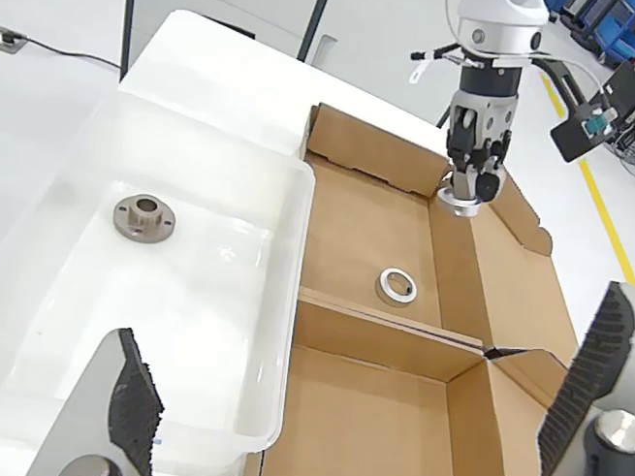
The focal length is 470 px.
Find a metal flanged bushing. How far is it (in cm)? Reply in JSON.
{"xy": [142, 218], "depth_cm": 43.7}
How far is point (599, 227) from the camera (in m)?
2.688
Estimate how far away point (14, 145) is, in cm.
119.0
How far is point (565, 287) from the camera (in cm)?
216.8
